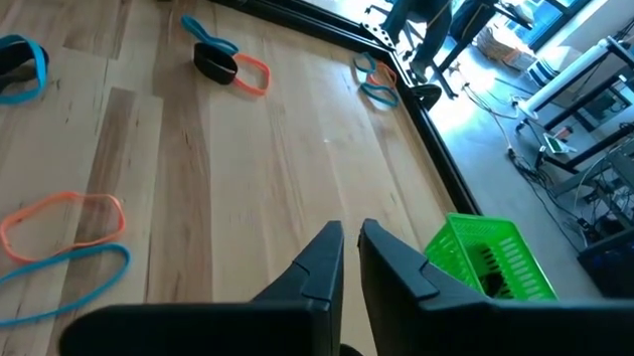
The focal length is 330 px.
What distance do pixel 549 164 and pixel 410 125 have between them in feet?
10.316

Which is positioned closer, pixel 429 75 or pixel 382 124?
pixel 382 124

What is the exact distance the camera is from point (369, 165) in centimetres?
40.5

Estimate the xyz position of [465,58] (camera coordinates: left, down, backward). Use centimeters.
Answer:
(-170.9, -137.4, -369.7)

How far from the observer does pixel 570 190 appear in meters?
2.699

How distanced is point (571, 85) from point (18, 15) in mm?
4368

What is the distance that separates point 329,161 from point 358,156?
49mm

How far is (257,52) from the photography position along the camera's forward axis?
1.443 ft

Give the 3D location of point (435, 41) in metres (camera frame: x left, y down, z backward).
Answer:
(-1.004, -1.158, -2.733)

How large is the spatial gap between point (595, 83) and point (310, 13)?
153.64 inches

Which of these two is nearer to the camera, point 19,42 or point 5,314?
point 5,314

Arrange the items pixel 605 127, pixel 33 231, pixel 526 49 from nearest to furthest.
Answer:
1. pixel 33 231
2. pixel 605 127
3. pixel 526 49

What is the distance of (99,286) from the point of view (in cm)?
20.7

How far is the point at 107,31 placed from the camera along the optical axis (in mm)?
339

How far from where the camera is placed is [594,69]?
10.440 feet

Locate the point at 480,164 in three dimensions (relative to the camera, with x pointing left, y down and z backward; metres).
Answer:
(-1.218, -0.102, -2.397)

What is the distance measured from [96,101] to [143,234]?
0.444 feet

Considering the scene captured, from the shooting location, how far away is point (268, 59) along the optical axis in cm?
44.3

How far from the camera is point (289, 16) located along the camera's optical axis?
0.513 m

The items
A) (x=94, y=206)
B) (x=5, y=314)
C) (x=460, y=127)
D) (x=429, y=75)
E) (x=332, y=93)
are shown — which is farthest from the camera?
(x=429, y=75)

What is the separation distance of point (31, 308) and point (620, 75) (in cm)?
381.1

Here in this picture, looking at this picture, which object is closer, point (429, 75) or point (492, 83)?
point (429, 75)

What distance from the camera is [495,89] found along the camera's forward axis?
354.5 cm
